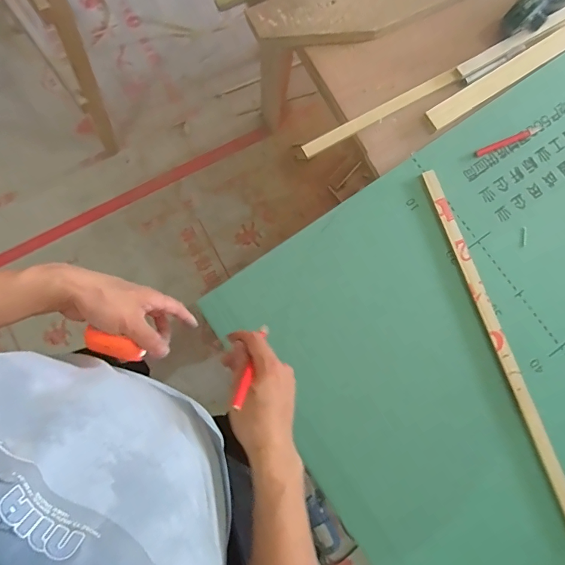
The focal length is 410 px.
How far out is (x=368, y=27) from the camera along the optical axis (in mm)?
666

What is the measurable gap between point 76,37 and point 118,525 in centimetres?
110.6

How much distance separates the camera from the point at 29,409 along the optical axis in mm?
318

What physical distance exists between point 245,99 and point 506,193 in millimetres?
1089

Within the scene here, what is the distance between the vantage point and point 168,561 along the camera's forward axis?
27.7cm

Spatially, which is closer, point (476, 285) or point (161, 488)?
point (161, 488)

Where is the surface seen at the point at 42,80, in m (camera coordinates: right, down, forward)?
(-0.823, -0.698, 1.418)

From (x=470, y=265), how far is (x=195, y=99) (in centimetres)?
121.6

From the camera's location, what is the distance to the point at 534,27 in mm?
660

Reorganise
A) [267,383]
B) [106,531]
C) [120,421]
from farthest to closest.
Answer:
1. [267,383]
2. [120,421]
3. [106,531]

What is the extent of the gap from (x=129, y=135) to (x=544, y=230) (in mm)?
1302

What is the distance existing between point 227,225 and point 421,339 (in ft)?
2.922

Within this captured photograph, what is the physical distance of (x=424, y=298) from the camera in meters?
0.662

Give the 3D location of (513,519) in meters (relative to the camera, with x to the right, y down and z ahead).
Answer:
(0.321, 0.328, 0.574)

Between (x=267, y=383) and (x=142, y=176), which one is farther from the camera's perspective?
(x=142, y=176)

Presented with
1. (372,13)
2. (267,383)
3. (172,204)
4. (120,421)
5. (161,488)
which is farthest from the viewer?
(172,204)

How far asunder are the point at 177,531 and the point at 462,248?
52.0 centimetres

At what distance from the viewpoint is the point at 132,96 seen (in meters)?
1.429

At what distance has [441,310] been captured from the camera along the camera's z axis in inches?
25.54

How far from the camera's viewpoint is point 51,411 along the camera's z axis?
0.324 meters

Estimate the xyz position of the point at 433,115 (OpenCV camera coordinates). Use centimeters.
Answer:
(24.7, -27.2, 64.7)

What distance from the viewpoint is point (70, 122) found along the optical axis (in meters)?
1.458

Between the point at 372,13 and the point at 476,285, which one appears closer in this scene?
the point at 476,285
